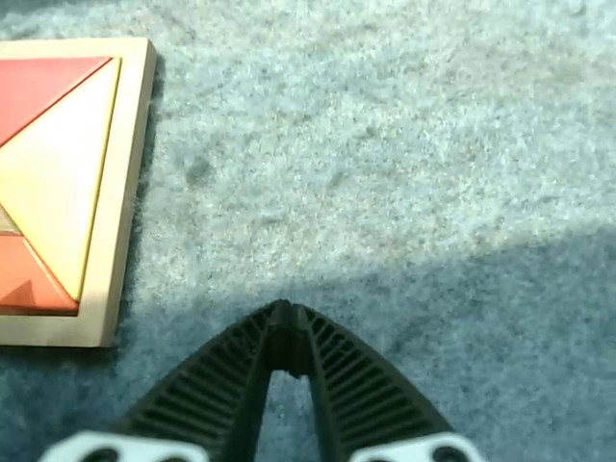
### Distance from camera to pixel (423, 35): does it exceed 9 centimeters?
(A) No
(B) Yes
B

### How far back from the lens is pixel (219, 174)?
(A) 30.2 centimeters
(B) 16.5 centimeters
B

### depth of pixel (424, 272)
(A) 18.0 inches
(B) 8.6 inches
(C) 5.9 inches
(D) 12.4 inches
C

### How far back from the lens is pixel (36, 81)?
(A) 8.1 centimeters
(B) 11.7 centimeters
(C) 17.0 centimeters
C

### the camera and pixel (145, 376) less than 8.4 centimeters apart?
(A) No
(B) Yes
A

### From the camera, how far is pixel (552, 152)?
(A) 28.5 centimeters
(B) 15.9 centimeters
B

